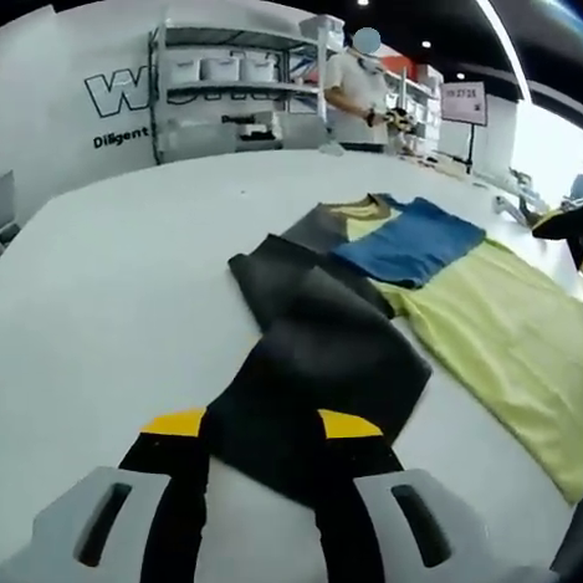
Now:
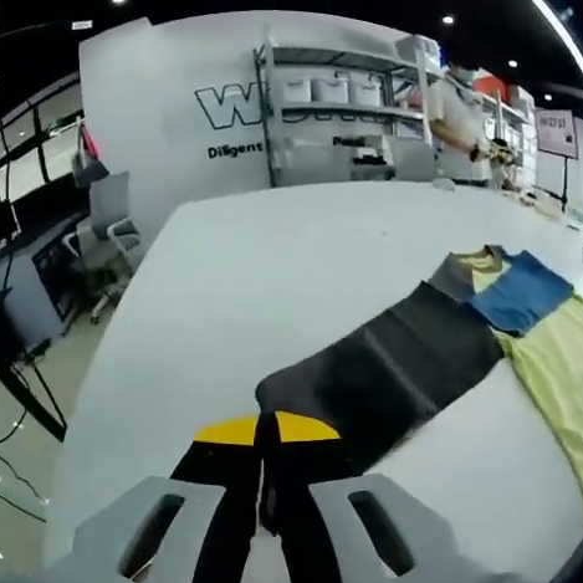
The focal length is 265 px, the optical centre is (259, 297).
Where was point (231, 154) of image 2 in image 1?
[117, 142]
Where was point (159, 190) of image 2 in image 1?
[46, 188]
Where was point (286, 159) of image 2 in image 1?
[169, 140]
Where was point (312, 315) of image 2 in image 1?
[124, 292]
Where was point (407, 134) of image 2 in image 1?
[300, 110]
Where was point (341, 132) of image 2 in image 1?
[230, 111]
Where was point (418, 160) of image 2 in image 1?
[309, 133]
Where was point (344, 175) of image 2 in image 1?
[229, 150]
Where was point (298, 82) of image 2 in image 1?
[189, 62]
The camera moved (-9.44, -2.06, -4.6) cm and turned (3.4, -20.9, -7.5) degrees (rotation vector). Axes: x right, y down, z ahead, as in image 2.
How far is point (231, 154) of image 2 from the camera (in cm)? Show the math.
Match in image 1: (117, 142)
Lens distortion: too large to triangulate
Depth: about 231.0 cm
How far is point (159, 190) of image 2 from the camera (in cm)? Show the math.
Match in image 1: (46, 188)
Lens distortion: too large to triangulate
Depth: about 230.1 cm
